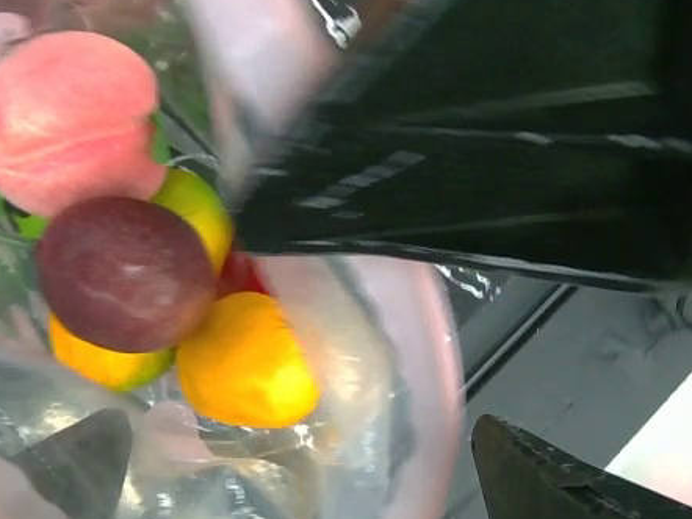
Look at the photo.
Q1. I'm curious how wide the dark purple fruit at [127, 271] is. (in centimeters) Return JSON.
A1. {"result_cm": 6}

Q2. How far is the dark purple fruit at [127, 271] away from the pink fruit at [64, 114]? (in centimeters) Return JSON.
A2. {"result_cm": 7}

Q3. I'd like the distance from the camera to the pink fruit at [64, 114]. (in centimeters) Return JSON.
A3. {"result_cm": 22}

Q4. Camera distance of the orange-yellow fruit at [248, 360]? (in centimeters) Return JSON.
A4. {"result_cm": 24}

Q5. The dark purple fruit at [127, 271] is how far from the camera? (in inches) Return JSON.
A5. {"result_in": 8}

